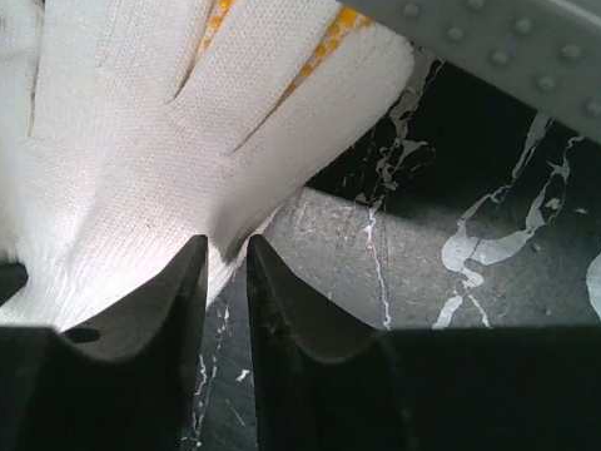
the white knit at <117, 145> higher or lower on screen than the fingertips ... higher
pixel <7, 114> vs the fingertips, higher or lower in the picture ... higher
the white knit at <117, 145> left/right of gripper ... left
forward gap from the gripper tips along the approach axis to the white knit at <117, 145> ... 0.040 m
